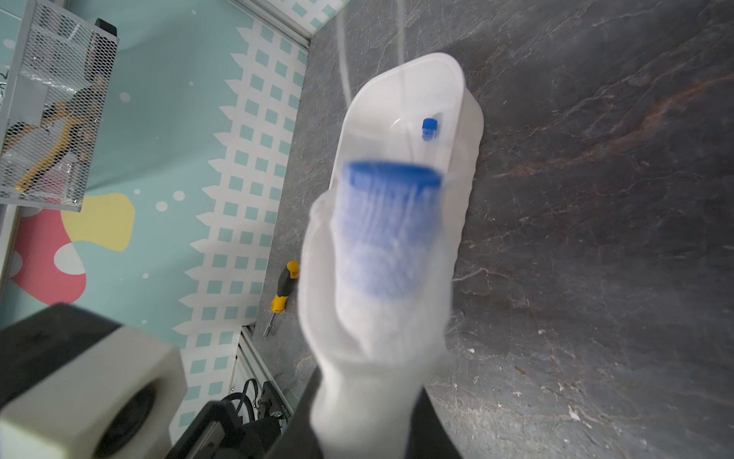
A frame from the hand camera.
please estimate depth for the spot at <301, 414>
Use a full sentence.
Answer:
From where the picture was taken, the spot at <301, 414> is about 6.3 cm away.
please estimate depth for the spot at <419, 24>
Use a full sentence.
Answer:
From where the picture was taken, the spot at <419, 24> is about 34.6 cm away.
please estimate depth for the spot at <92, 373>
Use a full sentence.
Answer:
From where the picture was taken, the spot at <92, 373> is about 7.0 cm away.
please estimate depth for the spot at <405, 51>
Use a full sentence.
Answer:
From where the picture was taken, the spot at <405, 51> is about 35.9 cm away.
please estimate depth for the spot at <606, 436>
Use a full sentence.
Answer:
From where the picture was taken, the spot at <606, 436> is about 15.8 cm away.
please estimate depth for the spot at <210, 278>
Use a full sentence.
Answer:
From where the picture was taken, the spot at <210, 278> is about 62.0 cm away.
